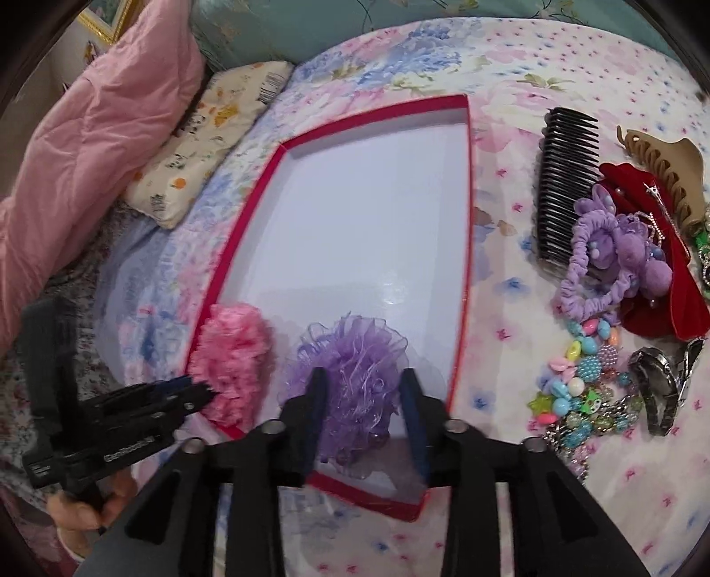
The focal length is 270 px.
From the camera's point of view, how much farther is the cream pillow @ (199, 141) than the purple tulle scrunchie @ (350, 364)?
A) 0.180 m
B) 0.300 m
B
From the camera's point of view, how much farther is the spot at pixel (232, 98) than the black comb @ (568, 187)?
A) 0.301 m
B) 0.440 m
A
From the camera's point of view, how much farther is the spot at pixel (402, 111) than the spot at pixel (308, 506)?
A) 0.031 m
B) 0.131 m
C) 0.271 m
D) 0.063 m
D
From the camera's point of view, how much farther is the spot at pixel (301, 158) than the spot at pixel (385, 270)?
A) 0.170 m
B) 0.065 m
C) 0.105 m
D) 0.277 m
C
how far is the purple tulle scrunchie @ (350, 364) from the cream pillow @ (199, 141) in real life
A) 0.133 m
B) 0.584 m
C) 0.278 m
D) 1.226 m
B
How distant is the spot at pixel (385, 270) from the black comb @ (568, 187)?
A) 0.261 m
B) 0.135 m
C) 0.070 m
B
